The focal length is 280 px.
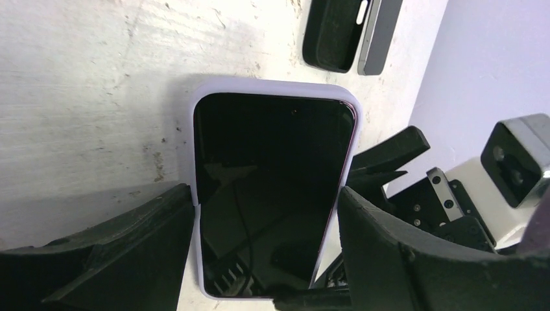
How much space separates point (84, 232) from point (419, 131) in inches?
8.38

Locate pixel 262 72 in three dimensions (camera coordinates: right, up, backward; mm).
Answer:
(-7, 53, -173)

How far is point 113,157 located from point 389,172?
18.5 cm

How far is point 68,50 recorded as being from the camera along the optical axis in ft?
0.296

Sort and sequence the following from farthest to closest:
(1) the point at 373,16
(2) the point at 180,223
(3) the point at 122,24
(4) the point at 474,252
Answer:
1. (1) the point at 373,16
2. (2) the point at 180,223
3. (3) the point at 122,24
4. (4) the point at 474,252

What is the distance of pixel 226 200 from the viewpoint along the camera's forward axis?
139 millimetres

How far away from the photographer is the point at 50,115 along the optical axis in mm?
92

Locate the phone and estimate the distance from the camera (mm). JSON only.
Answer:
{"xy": [272, 188], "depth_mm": 138}

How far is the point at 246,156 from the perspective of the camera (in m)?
0.127

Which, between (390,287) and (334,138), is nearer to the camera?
(390,287)

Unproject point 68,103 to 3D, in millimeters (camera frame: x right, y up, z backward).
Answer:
(-70, 19, -95)

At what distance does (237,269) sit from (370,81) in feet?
0.918

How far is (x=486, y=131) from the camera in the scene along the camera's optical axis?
639 millimetres

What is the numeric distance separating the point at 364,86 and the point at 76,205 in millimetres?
311

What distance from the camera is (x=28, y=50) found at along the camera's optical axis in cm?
8.3

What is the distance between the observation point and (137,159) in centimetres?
12.3

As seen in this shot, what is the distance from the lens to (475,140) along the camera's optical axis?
65.5cm

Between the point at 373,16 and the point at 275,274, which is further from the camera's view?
the point at 373,16
